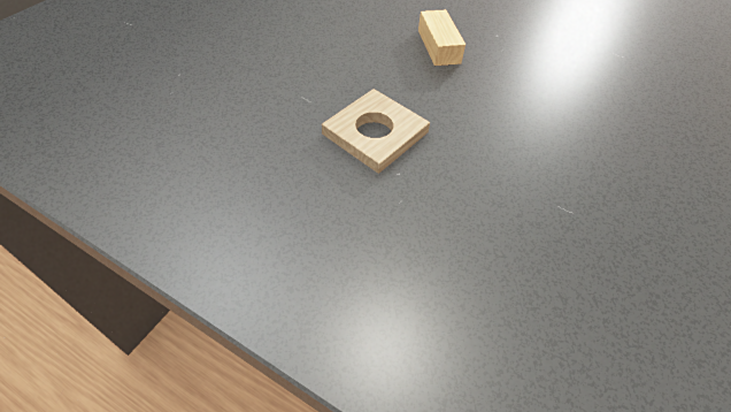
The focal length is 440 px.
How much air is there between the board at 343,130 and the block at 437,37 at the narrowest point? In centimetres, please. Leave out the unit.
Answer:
8
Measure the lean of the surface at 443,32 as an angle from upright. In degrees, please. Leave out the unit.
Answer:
90
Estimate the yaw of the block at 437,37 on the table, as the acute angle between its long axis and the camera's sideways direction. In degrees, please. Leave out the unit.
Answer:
80
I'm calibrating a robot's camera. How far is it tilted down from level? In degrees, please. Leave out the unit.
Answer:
54
